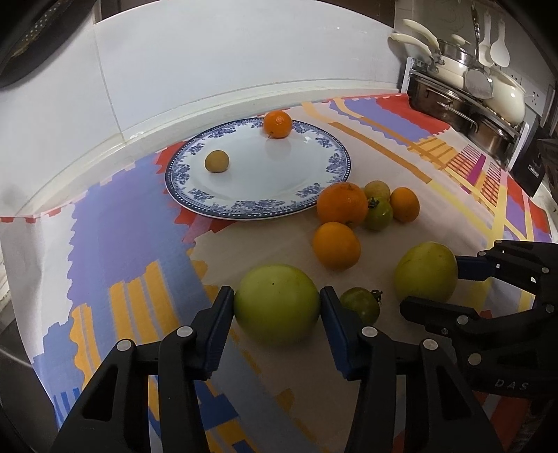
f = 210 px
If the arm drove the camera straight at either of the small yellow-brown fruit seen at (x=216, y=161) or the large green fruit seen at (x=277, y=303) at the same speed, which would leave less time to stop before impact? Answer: The large green fruit.
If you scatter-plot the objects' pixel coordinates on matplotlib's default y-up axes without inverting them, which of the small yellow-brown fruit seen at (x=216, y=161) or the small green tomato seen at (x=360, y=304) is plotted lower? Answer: The small yellow-brown fruit.
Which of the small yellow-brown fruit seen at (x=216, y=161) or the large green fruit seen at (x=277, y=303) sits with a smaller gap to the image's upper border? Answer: The small yellow-brown fruit.
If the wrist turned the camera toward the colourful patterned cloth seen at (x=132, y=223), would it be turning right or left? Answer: Left.
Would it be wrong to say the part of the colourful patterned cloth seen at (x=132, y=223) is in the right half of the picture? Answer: Yes.
